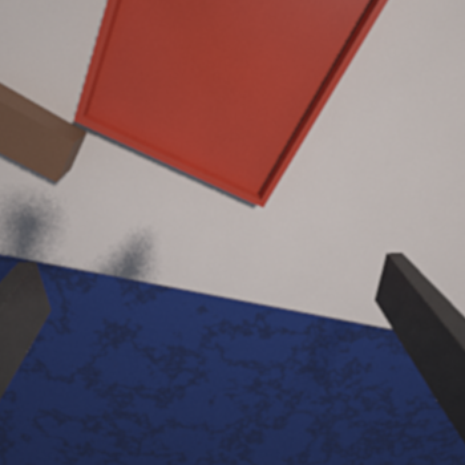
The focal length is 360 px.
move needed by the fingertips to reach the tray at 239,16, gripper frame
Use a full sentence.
Seen from the gripper's frame, the fingertips reach the tray by moving 2.6cm right, 7.7cm up and 26.3cm forward.
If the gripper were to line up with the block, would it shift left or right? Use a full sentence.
To bring the tool in line with the block, nudge it left.
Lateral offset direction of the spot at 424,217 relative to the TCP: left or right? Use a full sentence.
To bring the tool in line with the spot at 424,217, nudge it right.
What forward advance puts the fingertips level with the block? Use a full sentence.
The along-axis distance from the fingertips to the block works out to 23.5cm.
